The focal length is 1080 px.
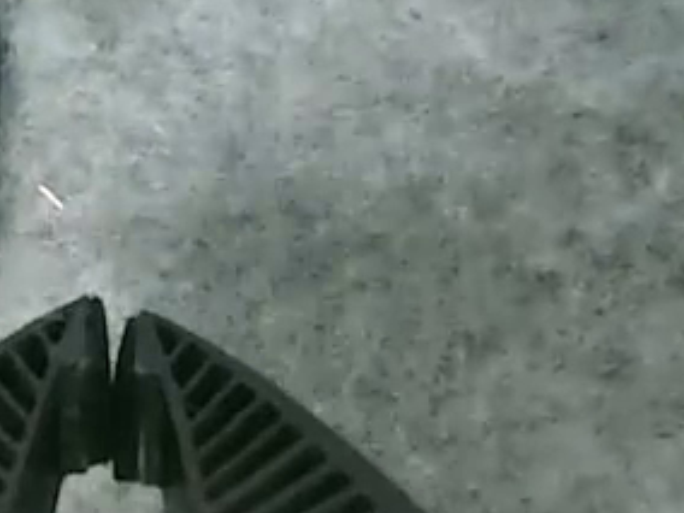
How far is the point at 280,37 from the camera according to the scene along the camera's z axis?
162mm

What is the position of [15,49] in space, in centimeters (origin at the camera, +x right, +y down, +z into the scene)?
(-5.0, -3.2, 16.0)

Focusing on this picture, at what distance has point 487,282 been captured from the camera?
162mm

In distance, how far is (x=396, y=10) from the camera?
6.39 inches

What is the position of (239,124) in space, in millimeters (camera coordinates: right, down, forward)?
(-15, -20, 161)

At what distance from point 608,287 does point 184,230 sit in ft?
0.20

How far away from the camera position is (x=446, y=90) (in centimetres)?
16.3

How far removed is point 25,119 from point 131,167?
1.8cm

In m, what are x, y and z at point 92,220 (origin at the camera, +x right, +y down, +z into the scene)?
(-0.037, -0.005, 0.161)

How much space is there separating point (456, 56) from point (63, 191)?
62 mm

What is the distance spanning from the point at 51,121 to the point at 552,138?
2.94 inches

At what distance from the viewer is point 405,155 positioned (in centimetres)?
16.2

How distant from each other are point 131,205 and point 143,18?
2.9cm

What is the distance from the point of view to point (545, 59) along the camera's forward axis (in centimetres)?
16.3

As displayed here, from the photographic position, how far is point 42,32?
161mm

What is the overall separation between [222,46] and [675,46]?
6.6 cm

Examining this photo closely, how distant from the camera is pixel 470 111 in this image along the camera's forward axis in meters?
0.16

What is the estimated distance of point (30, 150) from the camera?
0.16 metres
